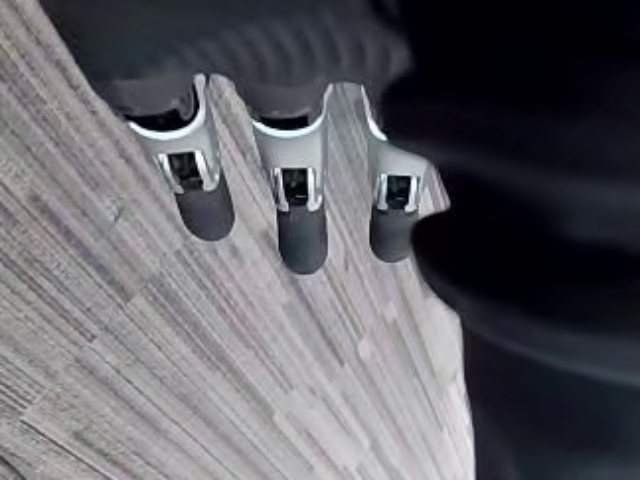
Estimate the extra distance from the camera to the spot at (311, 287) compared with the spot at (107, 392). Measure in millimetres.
Approx. 248 mm

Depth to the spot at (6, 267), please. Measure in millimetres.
Approx. 663 mm

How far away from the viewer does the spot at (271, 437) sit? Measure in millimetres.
Approx. 1030 mm

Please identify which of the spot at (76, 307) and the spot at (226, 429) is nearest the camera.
The spot at (76, 307)

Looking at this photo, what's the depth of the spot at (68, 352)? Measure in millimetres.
Approx. 731 mm

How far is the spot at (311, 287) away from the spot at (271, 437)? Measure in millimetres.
Approx. 277 mm

